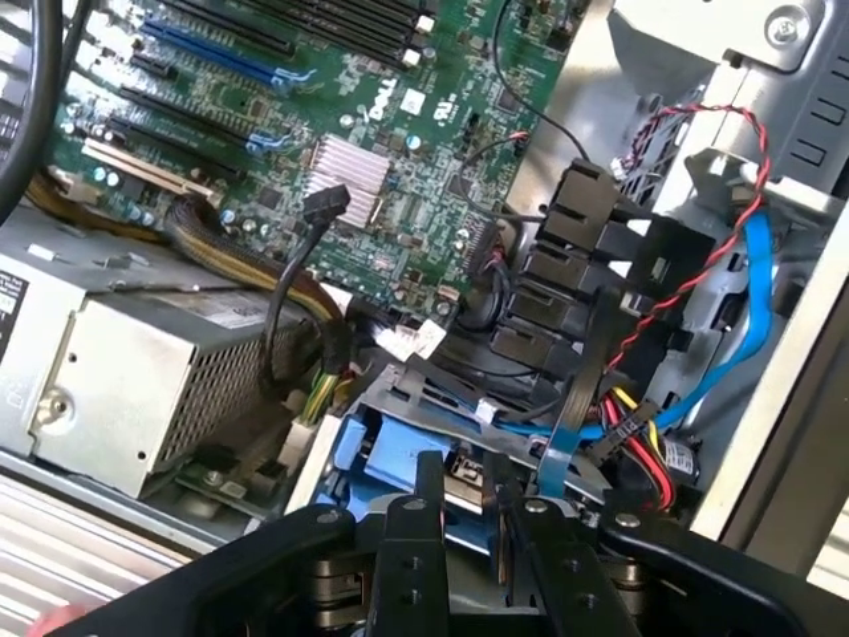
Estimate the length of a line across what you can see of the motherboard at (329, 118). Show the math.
Physical size ≈ 28.3 cm
Edges: (86, 38), (512, 179)
Size in pixels = √((512 - 86)² + (179 - 38)²) = 449 px
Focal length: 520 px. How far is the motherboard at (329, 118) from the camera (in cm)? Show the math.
Distance from the camera = focal length · physical size / size in pixels = 520 · 28.3 / 449 = 32.8 cm
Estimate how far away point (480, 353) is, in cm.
33.5
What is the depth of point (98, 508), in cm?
18.9
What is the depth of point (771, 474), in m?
0.17
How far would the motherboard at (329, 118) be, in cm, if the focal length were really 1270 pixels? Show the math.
Distance from the camera = focal length · physical size / size in pixels = 1270 · 28.3 / 449 = 80.0 cm
